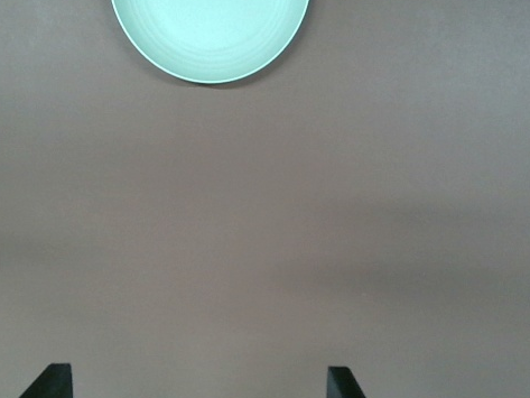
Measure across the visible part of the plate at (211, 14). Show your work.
True size: about 21.4 cm
Edge pixels: (117, 15), (304, 15)
Size in the image = 304 - 117 = 187 px
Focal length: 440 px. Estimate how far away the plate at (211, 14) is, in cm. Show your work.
Distance = focal length * true size / size in the image = 440 * 21.4 / 187 = 50.4 cm
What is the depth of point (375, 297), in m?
0.604
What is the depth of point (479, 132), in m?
0.540
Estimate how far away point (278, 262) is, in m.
0.593
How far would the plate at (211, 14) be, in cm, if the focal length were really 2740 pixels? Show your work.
Distance = focal length * true size / size in the image = 2740 * 21.4 / 187 = 313.6 cm
